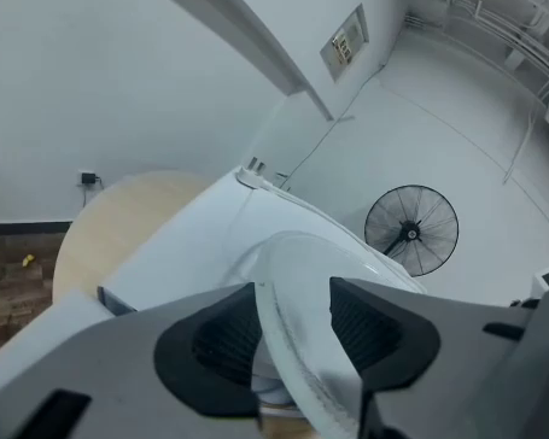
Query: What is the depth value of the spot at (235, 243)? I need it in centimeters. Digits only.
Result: 15.7
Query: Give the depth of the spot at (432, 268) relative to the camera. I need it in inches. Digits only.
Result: 43.9
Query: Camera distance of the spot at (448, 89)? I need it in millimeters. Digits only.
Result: 998
